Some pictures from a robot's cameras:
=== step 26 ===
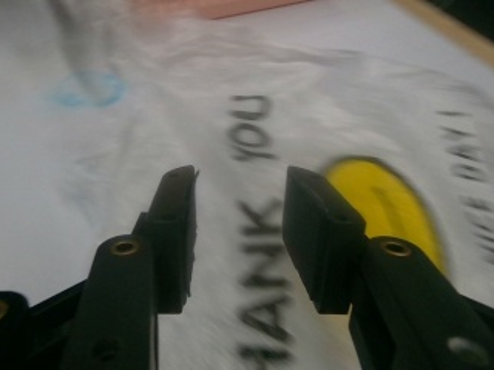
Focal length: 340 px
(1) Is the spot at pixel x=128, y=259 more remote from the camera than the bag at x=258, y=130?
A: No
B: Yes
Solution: A
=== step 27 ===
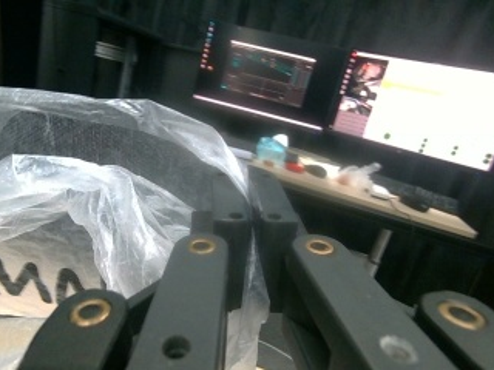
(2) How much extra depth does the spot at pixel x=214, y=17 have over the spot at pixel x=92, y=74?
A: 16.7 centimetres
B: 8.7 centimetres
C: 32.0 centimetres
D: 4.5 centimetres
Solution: C
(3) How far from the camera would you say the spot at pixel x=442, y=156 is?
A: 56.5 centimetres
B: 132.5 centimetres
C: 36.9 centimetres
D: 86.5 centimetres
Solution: B
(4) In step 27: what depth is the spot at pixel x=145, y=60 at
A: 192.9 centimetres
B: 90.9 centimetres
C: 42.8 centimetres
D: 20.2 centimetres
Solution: A
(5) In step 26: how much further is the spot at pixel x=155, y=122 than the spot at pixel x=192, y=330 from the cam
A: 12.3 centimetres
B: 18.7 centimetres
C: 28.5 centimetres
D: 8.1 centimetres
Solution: D
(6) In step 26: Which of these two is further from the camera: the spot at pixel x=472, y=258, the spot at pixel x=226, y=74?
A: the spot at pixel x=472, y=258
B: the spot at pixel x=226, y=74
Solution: B
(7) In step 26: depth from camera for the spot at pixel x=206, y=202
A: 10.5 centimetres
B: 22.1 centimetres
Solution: B
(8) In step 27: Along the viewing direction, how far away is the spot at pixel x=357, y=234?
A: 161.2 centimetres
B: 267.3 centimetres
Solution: A
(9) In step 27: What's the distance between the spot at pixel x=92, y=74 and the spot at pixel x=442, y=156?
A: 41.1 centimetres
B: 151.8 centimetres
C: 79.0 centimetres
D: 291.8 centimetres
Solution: B
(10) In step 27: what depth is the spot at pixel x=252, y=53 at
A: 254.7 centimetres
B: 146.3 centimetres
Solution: B
